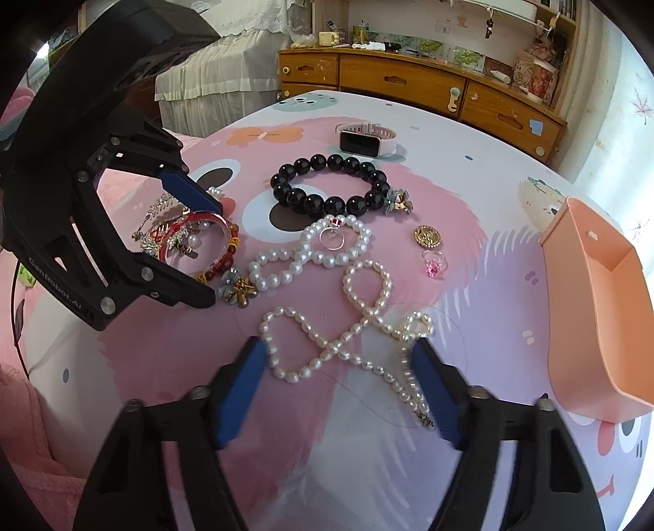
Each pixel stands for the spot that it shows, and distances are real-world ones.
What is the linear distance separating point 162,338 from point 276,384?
0.081 metres

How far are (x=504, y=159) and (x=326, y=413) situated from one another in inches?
14.96

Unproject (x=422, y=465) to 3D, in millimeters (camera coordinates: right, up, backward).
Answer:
(43, -91, -92)

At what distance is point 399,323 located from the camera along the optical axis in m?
0.136

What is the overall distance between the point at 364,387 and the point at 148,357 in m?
0.131

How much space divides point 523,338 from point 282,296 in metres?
0.158

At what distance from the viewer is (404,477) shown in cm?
8.9

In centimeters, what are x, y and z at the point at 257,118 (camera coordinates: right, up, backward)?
(-12.1, 25.2, -32.5)

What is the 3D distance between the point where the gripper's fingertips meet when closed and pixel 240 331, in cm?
5.4

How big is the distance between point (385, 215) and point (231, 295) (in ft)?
0.409

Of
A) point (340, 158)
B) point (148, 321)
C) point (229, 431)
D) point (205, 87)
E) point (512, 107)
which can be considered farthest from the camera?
point (205, 87)

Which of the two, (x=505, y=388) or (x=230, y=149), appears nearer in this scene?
(x=505, y=388)

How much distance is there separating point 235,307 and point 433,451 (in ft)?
0.445

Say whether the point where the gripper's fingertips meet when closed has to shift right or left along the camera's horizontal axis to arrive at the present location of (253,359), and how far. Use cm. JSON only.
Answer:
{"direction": "left", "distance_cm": 3.5}

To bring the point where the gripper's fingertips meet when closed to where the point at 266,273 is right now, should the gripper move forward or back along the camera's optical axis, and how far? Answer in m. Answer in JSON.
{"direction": "forward", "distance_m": 0.026}

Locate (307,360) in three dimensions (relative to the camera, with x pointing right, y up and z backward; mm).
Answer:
(-14, -42, -125)

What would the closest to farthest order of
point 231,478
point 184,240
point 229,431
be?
point 229,431 → point 231,478 → point 184,240

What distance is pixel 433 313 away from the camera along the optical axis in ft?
0.458

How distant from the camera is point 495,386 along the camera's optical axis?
112 mm

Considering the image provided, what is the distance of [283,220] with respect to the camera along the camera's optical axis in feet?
0.600

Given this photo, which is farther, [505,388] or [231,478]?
[505,388]

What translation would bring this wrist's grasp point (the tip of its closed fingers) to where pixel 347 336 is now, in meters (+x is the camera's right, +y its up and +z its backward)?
(0.006, 0.006, -0.002)

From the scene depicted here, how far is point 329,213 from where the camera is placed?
18.1 centimetres

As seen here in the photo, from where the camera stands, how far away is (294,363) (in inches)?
4.87

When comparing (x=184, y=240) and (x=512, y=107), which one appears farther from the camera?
(x=512, y=107)

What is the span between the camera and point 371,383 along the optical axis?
0.118 meters

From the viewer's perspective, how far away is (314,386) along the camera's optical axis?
0.117 m
